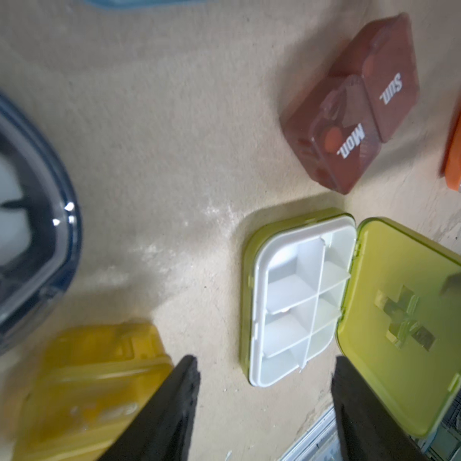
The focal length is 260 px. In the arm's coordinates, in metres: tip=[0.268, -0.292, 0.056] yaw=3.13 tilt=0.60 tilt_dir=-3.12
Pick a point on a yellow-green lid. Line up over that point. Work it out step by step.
Yellow-green lid: at (422, 300)
Going straight down, the gripper lands at: (225, 308)
Error right in the picture ~ 0.085 m
Error up in the picture ~ -0.002 m
Picture right, in the arm's axes = (cos(yaw), sin(yaw)) = (cos(3.13), sin(3.13)) = (-1.000, 0.012)
Picture up, in the arm's axes = (-sin(yaw), cos(yaw)) = (-0.012, -1.000)
Move = error right * picture right + error up * picture up = 0.085 * (-1.000, 0.012) + (-0.002) * (-0.012, -1.000) = (-0.085, 0.003) m
Goal = tip + move = (0.268, -0.292) + (-0.085, 0.003) = (0.183, -0.289) m
Distance to move = sqrt((-0.085)**2 + 0.003**2) = 0.085 m
Lined up already (within 0.02 m)? 0.085 >= 0.02, so no
